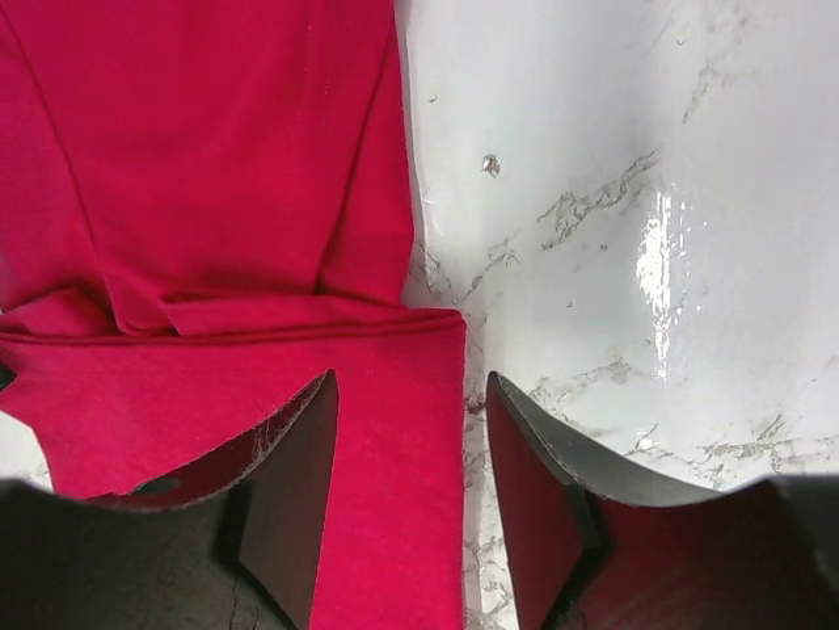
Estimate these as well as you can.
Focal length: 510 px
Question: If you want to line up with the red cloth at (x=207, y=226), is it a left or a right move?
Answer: Left

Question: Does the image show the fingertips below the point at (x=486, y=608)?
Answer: No

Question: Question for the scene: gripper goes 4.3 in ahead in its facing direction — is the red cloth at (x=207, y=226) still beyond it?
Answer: No

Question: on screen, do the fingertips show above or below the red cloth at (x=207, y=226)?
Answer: Below

